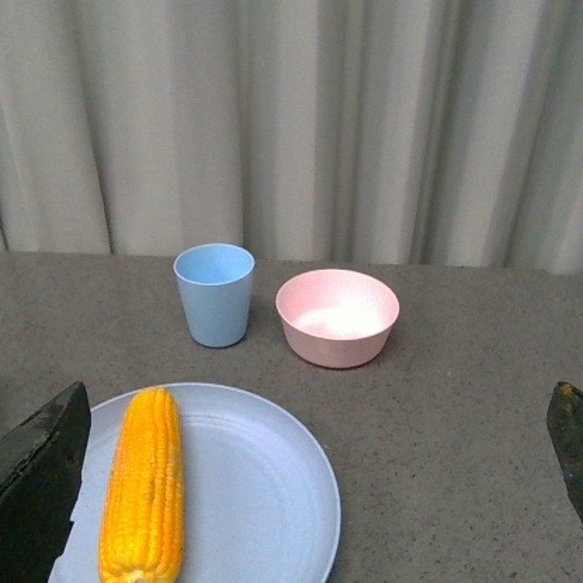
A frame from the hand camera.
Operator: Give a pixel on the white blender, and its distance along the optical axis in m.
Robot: I can't spot any white blender.
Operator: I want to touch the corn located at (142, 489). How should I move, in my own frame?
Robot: Left 0.086 m; down 0.234 m; forward 0.166 m
